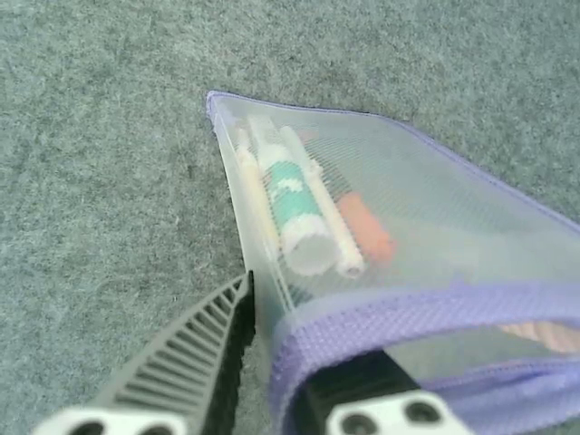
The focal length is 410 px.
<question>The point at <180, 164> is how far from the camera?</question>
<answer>roughly 25.9 cm</answer>
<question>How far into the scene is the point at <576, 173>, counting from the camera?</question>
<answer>roughly 36.6 cm</answer>
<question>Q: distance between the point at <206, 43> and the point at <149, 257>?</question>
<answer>roughly 14.2 cm</answer>
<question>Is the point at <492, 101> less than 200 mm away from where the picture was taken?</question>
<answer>no</answer>
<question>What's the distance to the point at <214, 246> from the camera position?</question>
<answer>roughly 26.4 cm</answer>
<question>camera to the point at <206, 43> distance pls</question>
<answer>roughly 26.6 cm</answer>
